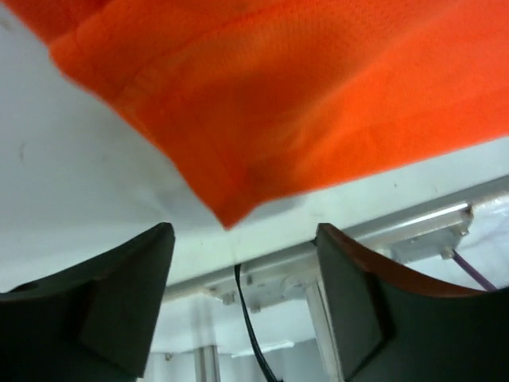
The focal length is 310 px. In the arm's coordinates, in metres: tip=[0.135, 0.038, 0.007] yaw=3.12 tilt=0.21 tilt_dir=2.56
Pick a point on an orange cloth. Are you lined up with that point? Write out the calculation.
Orange cloth: at (271, 99)
Going straight down, the gripper lands at: (238, 207)
Error right in the picture ≈ 0.014 m
Error up in the picture ≈ 0.068 m
Picture right, in the arm's axes = (cos(yaw), sin(yaw)) = (cos(3.12), sin(3.12)) = (-1.000, 0.022)
Picture up, in the arm's axes = (-sin(yaw), cos(yaw)) = (-0.022, -1.000)
Move = error right * picture right + error up * picture up = 0.014 * (-1.000, 0.022) + 0.068 * (-0.022, -1.000) = (-0.015, -0.068) m
Target = tip + move = (0.135, 0.038) + (-0.015, -0.068) = (0.120, -0.030) m
Length of the move = sqrt((-0.015)^2 + (-0.068)^2) = 0.070 m
Lined up (within 0.02 m)? 0.070 >= 0.02, so no
